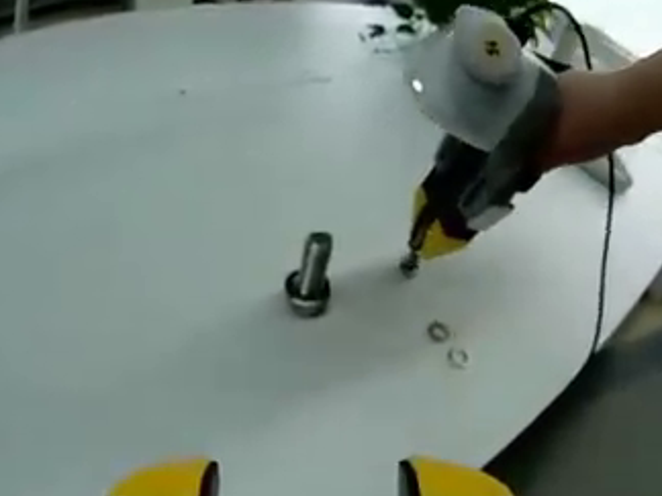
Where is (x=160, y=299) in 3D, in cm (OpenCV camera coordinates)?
(-13.2, 3.9, 31.5)

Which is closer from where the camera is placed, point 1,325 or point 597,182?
point 1,325

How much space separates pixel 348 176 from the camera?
0.485 metres

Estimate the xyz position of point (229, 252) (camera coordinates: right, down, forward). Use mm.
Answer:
(-87, 3, 365)

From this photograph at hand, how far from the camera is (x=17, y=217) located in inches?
13.59

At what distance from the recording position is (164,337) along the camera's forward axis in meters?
0.292

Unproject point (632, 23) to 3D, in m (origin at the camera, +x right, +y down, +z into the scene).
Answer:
(1.770, -1.322, 1.816)

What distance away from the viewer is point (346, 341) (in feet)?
1.053

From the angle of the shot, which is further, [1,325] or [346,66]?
[346,66]

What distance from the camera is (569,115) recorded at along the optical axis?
0.767 feet

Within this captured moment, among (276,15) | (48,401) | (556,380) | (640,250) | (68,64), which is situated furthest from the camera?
(276,15)

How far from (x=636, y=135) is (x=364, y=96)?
495 mm

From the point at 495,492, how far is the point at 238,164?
17.00 inches

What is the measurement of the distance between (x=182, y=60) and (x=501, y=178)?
62.6cm

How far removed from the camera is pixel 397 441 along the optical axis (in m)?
0.268

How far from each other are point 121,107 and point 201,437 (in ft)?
1.558

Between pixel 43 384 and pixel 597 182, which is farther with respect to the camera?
pixel 597 182

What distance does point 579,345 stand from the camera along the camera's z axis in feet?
1.191

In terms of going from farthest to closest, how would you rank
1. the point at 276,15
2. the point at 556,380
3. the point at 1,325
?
the point at 276,15 → the point at 556,380 → the point at 1,325

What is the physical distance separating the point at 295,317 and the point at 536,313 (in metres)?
0.234

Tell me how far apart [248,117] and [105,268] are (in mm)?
305

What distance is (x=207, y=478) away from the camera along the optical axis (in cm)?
8.8

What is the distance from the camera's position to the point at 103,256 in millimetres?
334
